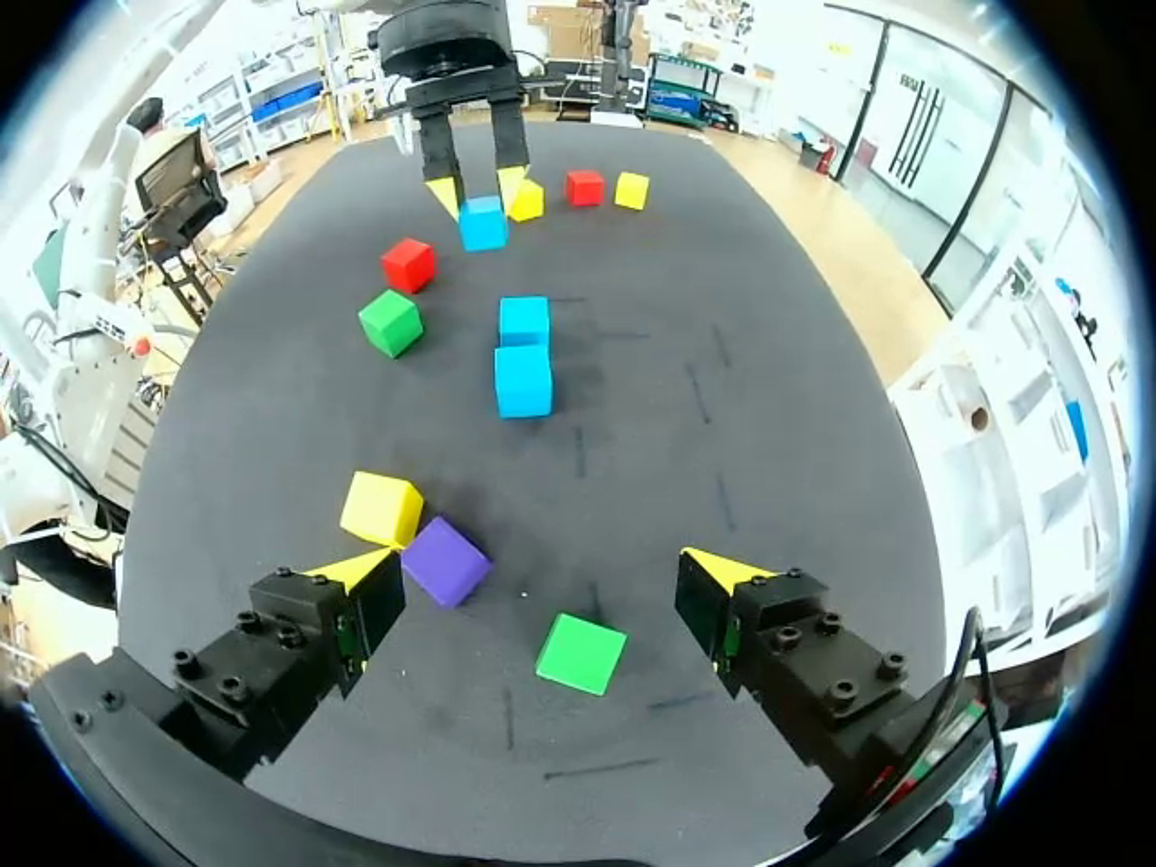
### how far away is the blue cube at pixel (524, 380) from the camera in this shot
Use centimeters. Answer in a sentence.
Seen from the camera, the blue cube at pixel (524, 380) lies at a depth of 20.3 centimeters.

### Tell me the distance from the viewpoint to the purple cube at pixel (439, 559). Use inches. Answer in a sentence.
The purple cube at pixel (439, 559) lies at roughly 6.1 inches from the camera.

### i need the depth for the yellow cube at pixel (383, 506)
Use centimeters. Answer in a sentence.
Relative to the camera, the yellow cube at pixel (383, 506) sits at a depth of 16.4 centimeters.

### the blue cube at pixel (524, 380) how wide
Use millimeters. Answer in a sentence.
The width of the blue cube at pixel (524, 380) is 30 millimeters.

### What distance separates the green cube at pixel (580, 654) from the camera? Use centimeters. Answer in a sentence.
Measured from the camera, the green cube at pixel (580, 654) is 13.6 centimeters away.

